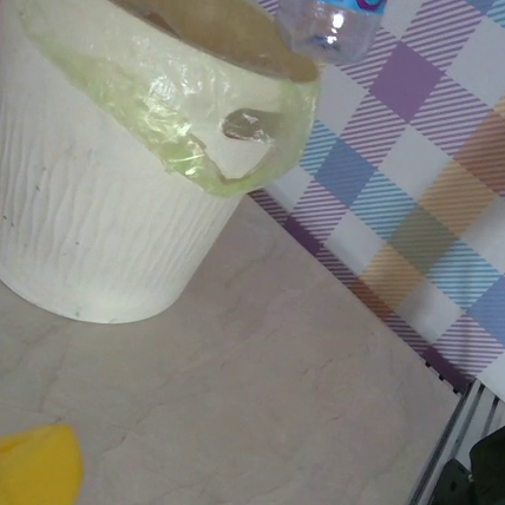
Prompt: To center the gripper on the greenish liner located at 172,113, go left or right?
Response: Left.

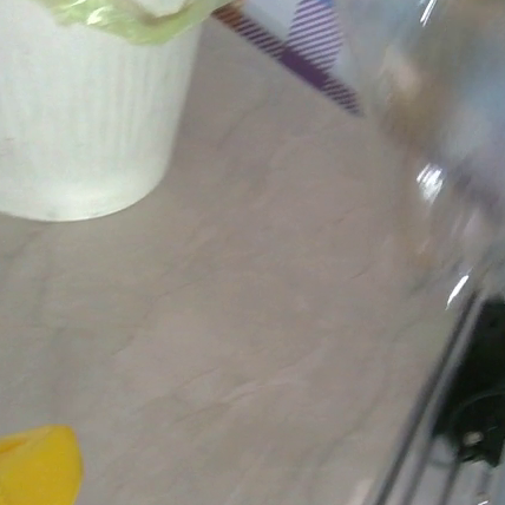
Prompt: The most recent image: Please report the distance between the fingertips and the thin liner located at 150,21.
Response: About 29.6 cm straight-line.

